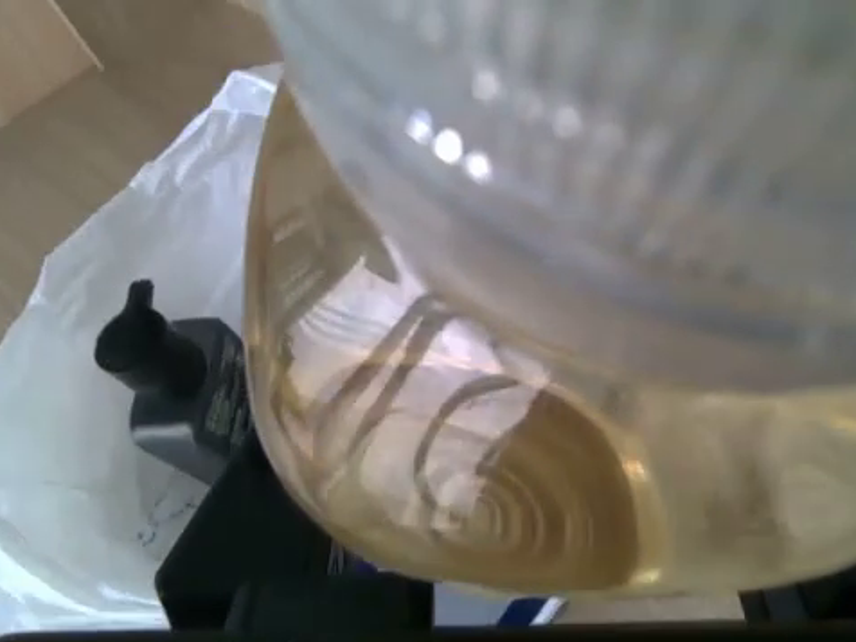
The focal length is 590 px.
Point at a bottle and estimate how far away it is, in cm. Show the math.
Pixel: (177, 360)
Endpoints: (141, 446), (212, 319)
Size in pixels = √((212 − 141)² + (446 − 319)²) = 145 px
Actual size ≈ 6.6 cm
Distance = focal length × actual size / size in pixels = 590 × 6.6 / 145 = 26.9 cm
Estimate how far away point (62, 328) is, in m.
0.333
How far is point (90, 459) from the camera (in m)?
0.312
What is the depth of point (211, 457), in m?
0.282
